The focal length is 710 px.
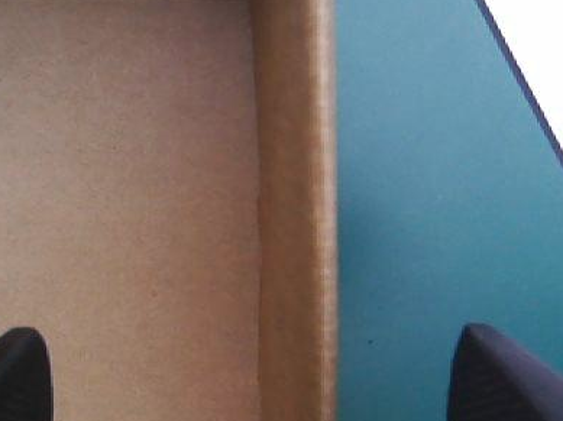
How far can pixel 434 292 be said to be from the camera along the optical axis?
21.9 centimetres

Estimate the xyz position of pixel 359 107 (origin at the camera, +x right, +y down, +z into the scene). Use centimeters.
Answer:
(2.3, -3.0, 21.1)

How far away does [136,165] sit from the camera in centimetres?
20.8

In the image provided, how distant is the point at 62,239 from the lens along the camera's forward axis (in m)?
0.21

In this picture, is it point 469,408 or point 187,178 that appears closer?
point 469,408

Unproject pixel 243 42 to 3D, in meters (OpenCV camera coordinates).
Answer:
(-0.011, -0.048, 0.203)

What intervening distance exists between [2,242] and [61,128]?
3.9 centimetres

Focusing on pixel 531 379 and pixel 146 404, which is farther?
pixel 146 404

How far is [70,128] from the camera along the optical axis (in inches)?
8.22

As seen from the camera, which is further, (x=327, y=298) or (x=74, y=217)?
(x=74, y=217)

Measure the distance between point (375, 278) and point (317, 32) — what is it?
11.6 centimetres

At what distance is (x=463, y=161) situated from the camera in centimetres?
21.4

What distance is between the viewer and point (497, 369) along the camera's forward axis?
10.4 centimetres

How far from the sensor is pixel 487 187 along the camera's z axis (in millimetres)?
216

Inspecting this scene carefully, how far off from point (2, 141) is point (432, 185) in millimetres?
128

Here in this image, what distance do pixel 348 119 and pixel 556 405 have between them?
5.05 inches

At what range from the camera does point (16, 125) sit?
208mm

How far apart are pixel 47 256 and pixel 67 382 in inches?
1.56

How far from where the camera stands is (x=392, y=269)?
0.22 meters

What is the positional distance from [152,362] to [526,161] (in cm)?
12.7

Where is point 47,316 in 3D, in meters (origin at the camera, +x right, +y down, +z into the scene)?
(-0.072, 0.032, 0.216)
